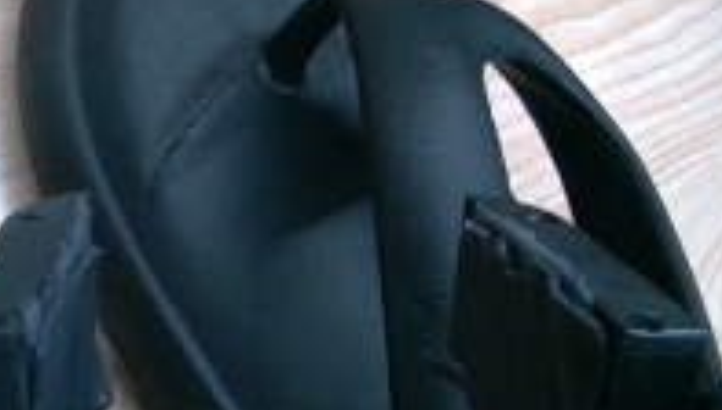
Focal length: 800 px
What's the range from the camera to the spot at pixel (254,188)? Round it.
Around 18 centimeters.
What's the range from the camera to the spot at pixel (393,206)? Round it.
Around 15 centimeters.
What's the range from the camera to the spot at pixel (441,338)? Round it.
Around 14 centimeters.
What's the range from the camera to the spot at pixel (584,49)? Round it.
Around 31 centimeters.
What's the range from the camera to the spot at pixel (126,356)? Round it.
Around 15 centimeters.
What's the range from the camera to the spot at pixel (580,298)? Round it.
Around 8 centimeters.
